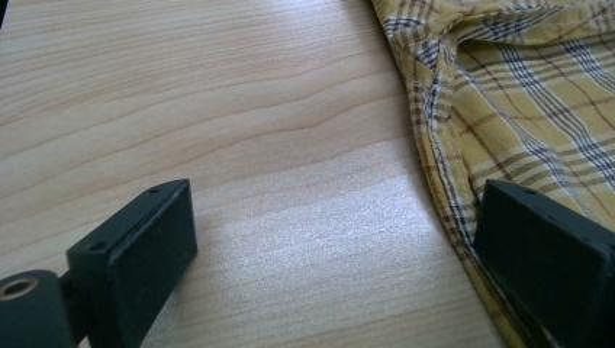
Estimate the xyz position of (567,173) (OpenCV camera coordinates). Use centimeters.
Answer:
(8.9, 0.0, 10.7)

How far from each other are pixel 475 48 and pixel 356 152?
0.073 meters

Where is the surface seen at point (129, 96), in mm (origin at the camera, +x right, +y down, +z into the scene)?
(-73, -32, 129)

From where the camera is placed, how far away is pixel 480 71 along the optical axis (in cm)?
13.3

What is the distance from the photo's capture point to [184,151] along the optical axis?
116 millimetres

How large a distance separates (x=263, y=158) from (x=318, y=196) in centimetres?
2.5

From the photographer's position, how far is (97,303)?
2.29 inches

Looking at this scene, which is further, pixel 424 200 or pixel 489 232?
pixel 424 200

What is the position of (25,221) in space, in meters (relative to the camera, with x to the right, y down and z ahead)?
(-0.094, 0.016, 0.104)

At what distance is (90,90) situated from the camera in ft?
0.427

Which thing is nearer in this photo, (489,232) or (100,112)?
(489,232)

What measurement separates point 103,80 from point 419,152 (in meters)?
0.133

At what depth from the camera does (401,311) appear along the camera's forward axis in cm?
9.3

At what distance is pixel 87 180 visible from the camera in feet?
0.363

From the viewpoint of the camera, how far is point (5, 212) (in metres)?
0.105

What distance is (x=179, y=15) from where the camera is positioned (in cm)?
15.3

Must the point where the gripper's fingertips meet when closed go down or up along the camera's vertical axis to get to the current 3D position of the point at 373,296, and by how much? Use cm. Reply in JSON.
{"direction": "down", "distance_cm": 2.9}

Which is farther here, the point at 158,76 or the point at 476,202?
the point at 158,76

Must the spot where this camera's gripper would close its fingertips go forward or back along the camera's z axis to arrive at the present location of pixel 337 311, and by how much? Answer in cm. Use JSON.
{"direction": "back", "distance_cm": 2.1}

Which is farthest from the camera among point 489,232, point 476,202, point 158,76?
point 158,76

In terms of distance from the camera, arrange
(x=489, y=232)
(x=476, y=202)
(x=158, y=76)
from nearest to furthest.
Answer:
1. (x=489, y=232)
2. (x=476, y=202)
3. (x=158, y=76)

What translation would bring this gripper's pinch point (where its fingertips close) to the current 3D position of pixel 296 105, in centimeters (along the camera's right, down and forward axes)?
(-1.4, -3.5, 1.3)

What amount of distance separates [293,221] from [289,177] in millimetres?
16

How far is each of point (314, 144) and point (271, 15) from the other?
3.04 inches

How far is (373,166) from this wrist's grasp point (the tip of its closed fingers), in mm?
18

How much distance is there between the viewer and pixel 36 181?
0.110 meters
